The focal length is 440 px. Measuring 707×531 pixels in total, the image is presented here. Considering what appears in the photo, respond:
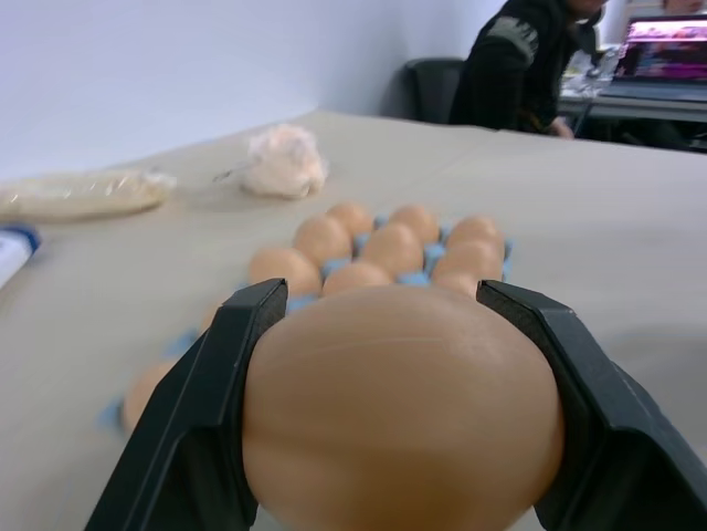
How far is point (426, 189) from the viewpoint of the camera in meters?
0.498

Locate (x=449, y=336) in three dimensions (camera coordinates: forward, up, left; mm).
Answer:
(65, -10, -15)

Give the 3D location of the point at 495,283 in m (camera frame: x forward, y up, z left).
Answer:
(0.098, -0.003, -0.033)

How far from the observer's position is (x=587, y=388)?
0.203 feet

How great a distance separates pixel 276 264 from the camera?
24.5 cm

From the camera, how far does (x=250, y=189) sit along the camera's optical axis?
49.9cm

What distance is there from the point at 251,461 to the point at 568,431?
0.154 feet

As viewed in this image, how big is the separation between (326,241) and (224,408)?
0.729 feet

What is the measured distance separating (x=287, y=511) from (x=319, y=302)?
0.032 m

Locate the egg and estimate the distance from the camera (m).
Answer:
(403, 408), 0.059 m

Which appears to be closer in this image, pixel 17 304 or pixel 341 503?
pixel 341 503

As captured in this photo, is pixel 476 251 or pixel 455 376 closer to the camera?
pixel 455 376

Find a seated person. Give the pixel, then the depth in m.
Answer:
[530, 60], 0.964 m

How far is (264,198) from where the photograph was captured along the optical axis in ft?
1.571

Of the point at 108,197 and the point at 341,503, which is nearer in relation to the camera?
the point at 341,503

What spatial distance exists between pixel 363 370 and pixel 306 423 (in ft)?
0.036

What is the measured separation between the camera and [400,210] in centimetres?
32.1

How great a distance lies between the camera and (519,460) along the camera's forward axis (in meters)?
0.060

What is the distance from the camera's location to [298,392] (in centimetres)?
6.3
